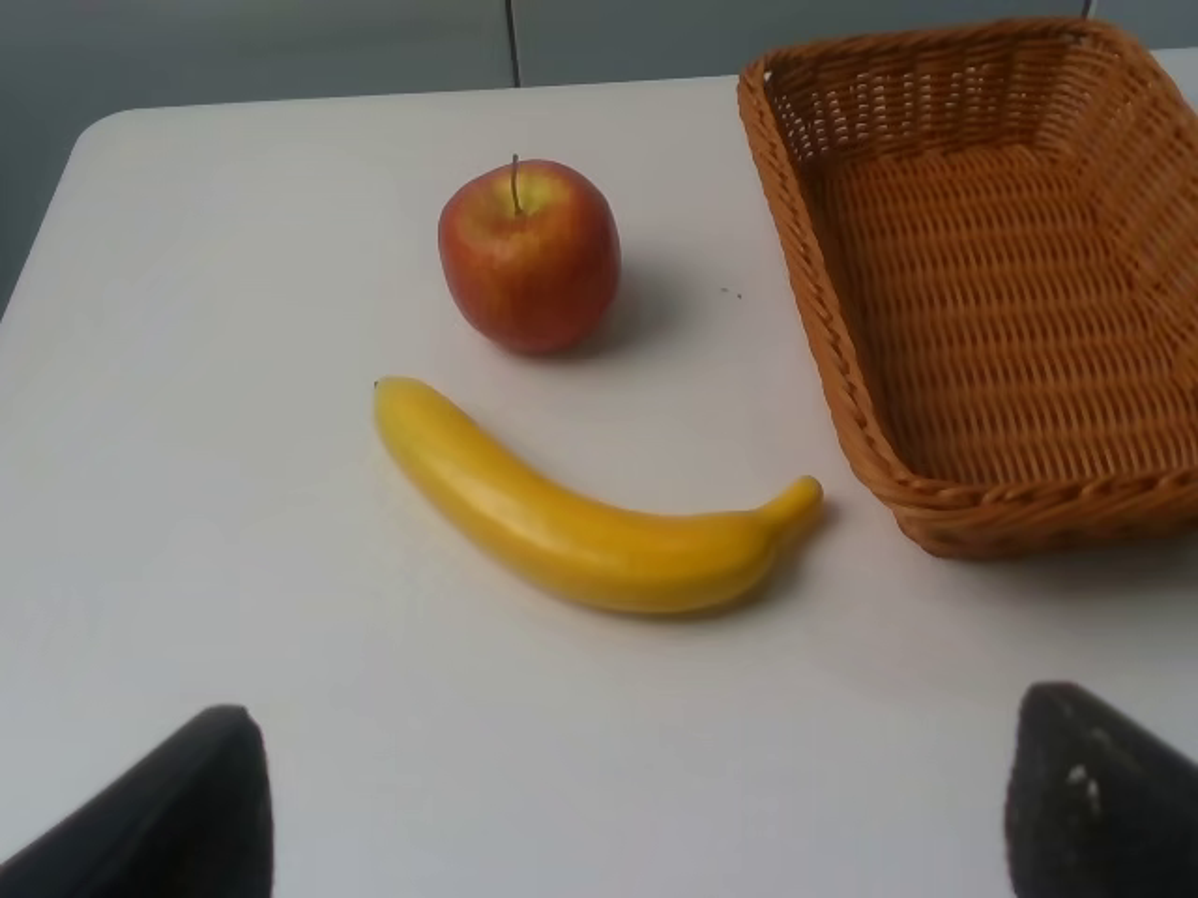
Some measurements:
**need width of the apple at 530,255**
77 millimeters.

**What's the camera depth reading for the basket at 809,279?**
453 millimeters.

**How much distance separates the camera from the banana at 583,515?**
423 millimeters.

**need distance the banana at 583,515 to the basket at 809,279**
132 millimeters.

